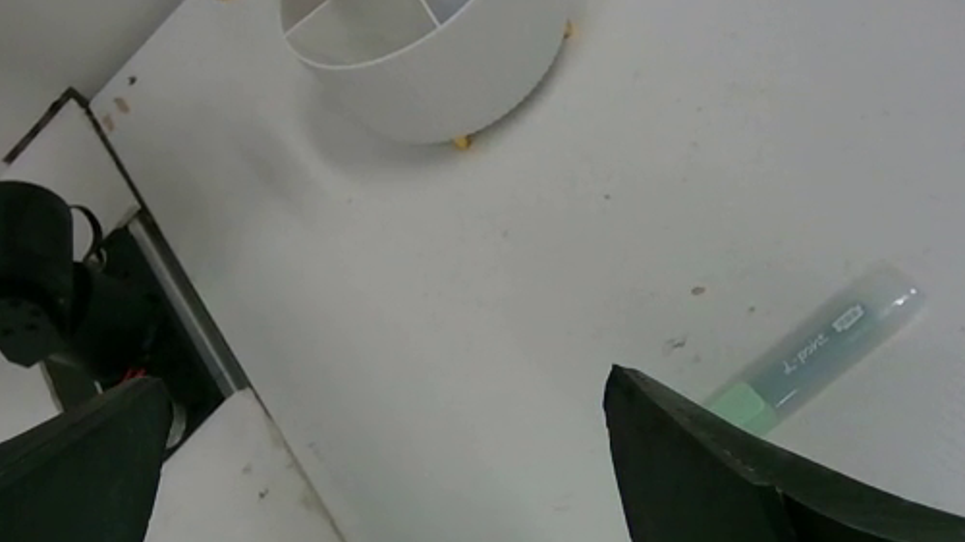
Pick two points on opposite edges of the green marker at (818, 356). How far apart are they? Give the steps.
Physical size ≈ 2.3 cm
Edges: (797, 329), (835, 377)
Apparent size = √((835 - 797)² + (377 - 329)²) = 61 px
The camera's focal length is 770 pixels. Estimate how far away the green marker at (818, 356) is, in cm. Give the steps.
Depth = focal length × physical size / apparent size = 770 × 2.3 / 61 = 29.0 cm
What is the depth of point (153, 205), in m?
0.573
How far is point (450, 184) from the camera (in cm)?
44.0
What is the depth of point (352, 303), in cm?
44.0
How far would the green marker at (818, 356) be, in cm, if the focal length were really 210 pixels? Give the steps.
Depth = focal length × physical size / apparent size = 210 × 2.3 / 61 = 7.9 cm
